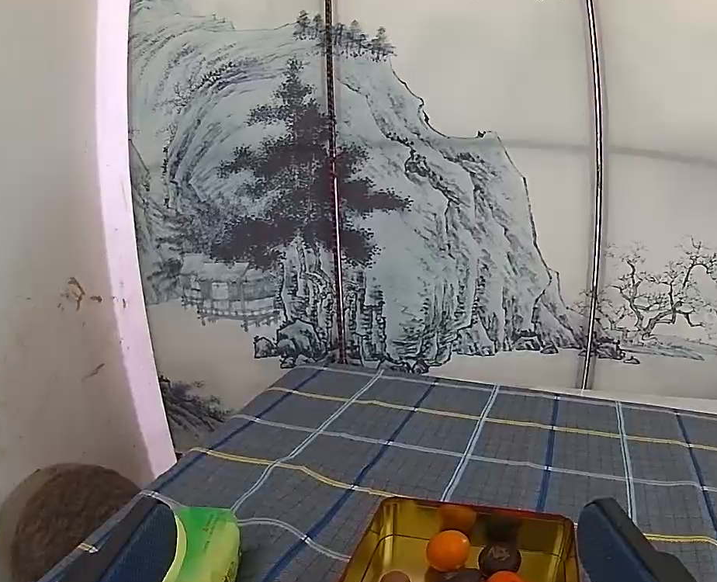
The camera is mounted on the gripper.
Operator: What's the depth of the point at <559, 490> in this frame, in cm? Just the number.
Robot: 46.8
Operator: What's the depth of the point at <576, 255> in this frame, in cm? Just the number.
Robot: 82.7
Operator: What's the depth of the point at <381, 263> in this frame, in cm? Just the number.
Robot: 92.0
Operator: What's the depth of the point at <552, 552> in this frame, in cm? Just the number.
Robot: 36.2
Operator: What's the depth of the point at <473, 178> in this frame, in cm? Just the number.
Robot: 84.4
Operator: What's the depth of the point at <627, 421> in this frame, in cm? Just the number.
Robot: 61.5
